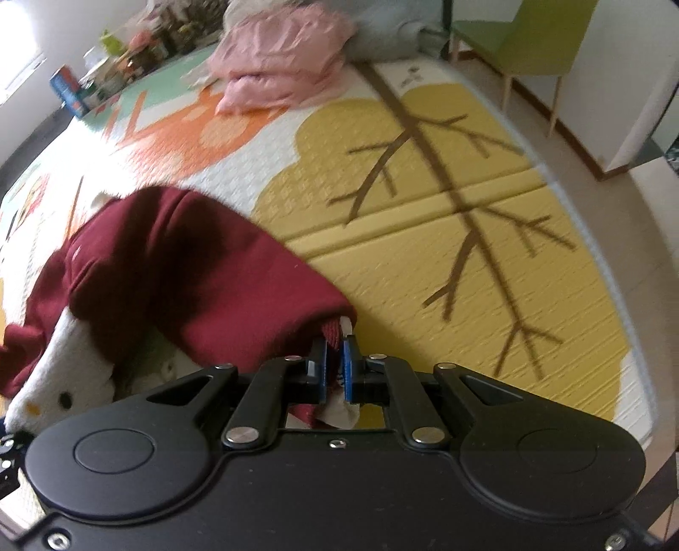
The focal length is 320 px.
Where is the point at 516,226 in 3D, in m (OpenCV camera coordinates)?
(0.153, -0.039, 0.242)

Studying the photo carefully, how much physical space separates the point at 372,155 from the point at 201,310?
0.684 feet

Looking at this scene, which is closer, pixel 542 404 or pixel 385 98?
pixel 542 404

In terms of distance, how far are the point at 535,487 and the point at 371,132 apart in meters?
0.32

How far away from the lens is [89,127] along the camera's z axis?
18.68 inches

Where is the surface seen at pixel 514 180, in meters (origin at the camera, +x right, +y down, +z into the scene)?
(0.168, -0.087, 0.262)

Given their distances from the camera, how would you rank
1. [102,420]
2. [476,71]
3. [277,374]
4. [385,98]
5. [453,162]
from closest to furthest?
[102,420], [277,374], [453,162], [385,98], [476,71]

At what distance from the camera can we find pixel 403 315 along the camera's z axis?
0.23m

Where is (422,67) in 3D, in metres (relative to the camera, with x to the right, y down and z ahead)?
(0.112, -0.276, 0.354)

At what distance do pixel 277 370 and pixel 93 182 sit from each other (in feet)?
1.59

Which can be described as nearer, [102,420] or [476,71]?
[102,420]

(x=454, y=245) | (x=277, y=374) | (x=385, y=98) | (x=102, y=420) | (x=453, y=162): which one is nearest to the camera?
(x=102, y=420)

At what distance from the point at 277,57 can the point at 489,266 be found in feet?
1.06

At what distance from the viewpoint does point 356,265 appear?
248 mm

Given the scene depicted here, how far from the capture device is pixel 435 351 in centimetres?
21.3

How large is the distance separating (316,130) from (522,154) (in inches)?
8.67

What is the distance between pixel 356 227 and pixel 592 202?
4.254 feet

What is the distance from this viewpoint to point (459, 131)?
0.965ft

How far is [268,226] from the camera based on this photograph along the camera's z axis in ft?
0.90

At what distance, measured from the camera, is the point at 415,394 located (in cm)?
7.5

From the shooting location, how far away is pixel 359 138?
304mm

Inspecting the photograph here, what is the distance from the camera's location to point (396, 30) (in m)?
0.34

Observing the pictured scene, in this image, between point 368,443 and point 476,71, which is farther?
point 476,71
